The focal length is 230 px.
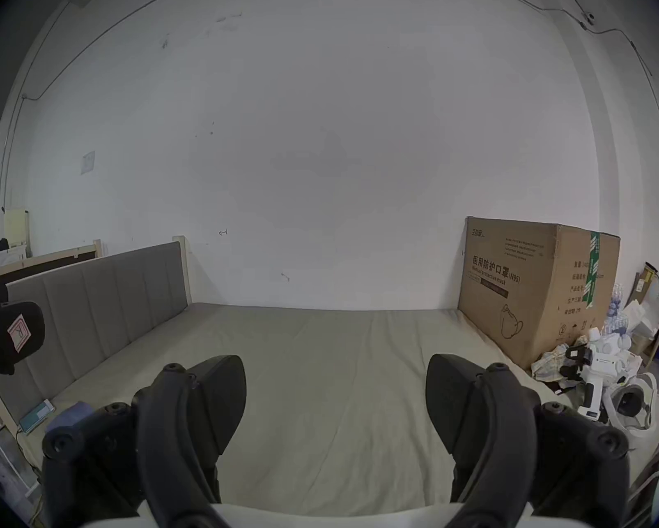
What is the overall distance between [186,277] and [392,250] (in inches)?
43.65

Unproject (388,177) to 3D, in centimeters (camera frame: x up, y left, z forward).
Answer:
(40.6, -27.6, 101.8)

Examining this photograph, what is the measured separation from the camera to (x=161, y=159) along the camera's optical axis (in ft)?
3.413

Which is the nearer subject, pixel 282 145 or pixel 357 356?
pixel 357 356

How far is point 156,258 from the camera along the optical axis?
35.04 inches

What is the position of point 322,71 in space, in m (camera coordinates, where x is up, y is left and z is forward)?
(0.966, 0.043, 0.912)

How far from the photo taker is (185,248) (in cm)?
113.9

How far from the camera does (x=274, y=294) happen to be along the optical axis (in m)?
1.166

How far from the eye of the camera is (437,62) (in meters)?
0.840

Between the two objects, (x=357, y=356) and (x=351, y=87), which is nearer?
(x=357, y=356)

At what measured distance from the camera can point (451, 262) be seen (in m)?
1.090

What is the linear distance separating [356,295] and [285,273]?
0.365 m

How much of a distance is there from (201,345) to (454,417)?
35.29 inches

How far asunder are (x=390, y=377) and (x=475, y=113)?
129.3 centimetres

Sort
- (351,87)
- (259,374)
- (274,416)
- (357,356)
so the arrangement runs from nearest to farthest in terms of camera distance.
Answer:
(274,416) < (259,374) < (357,356) < (351,87)

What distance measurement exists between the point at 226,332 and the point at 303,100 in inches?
44.04

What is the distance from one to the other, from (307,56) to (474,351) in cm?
155.2

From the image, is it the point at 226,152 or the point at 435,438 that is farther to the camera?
the point at 226,152

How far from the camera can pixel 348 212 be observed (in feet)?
3.494

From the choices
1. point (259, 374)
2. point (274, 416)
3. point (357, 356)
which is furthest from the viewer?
point (357, 356)

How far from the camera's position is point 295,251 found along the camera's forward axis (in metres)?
1.116

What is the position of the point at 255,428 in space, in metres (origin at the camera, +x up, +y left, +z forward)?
(-0.373, 0.170, 0.430)

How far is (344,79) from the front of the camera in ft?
3.002
